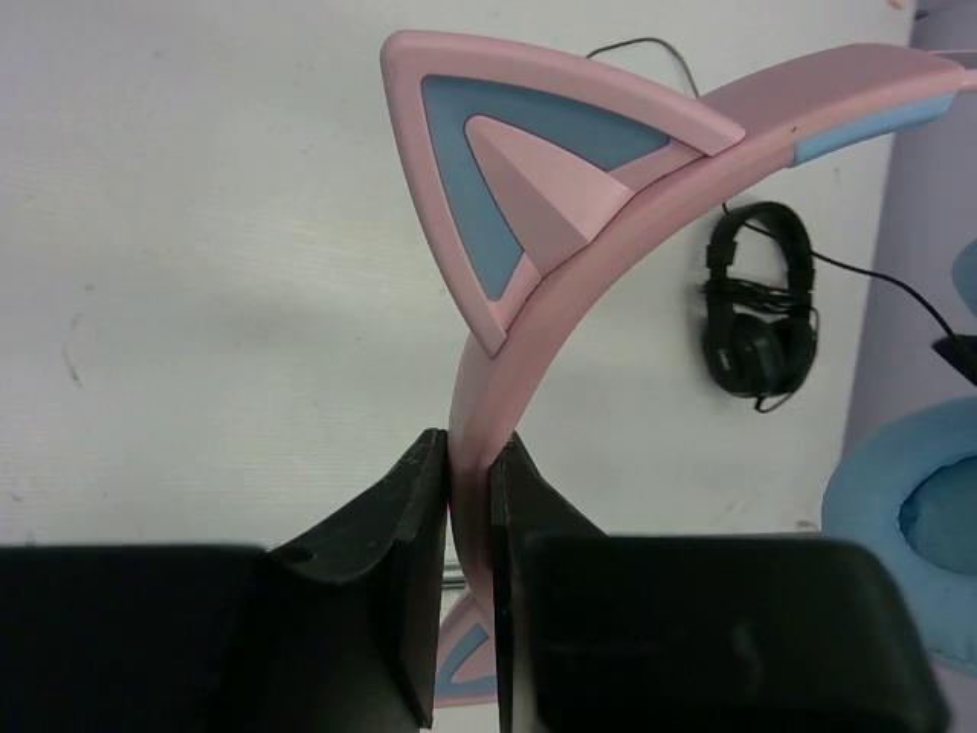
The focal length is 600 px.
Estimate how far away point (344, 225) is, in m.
0.439
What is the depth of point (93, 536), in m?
0.381
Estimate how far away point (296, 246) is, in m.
0.424
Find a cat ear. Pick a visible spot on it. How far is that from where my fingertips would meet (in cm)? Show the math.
Where the fingertips would meet: at (469, 440), depth ≈ 14.9 cm
Cat ear: at (527, 144), depth ≈ 9.7 cm
Forward = object depth - fingertip depth = 9.7 - 14.9 = -5.2 cm
Right of the fingertips ≈ 1.2 cm
Down from the fingertips ≈ -5.4 cm
Total distance = √(forward² + right² + down²) = √((-5.2)² + 1.2² + (-5.4)²) = 7.6 cm
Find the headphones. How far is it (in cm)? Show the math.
Position in the image: (757, 358)
Edge pixels: (759, 203), (759, 410)
Size in pixels = 410 - 203 = 207 px
Real size ≈ 21.2 cm
Depth = focal length · real size / size in pixels = 600 · 21.2 / 207 = 61.4 cm
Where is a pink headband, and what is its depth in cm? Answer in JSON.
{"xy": [582, 209], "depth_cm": 9.8}
